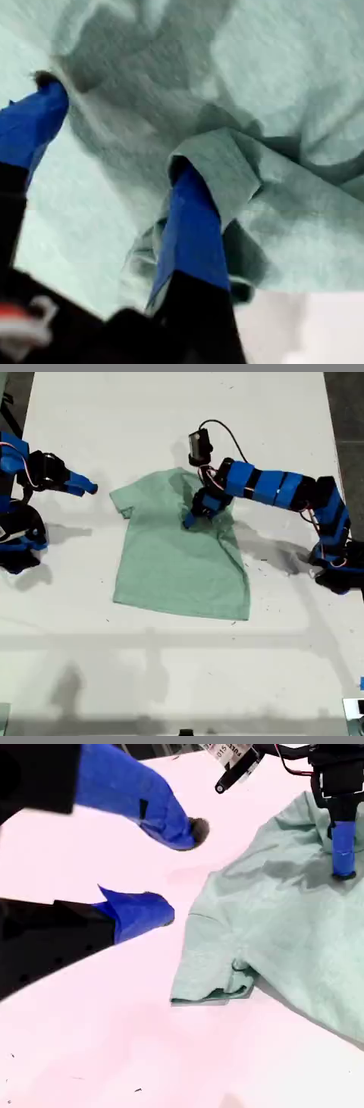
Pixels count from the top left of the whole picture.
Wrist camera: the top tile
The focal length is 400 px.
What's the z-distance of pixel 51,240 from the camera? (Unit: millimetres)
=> Roughly 251 mm.
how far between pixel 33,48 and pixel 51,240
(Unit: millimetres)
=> Roughly 122 mm.
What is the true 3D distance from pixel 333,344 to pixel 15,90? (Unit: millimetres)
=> Roughly 198 mm.
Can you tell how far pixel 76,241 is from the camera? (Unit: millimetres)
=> Roughly 245 mm.
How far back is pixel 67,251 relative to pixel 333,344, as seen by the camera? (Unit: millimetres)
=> Roughly 51 mm.
